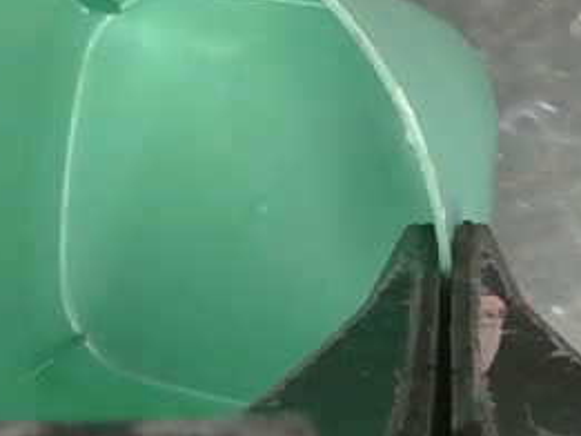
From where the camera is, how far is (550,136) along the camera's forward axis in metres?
0.410

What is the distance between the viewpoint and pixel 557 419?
75 mm

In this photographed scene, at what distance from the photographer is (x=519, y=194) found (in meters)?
0.414

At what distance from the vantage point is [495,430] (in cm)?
7.4
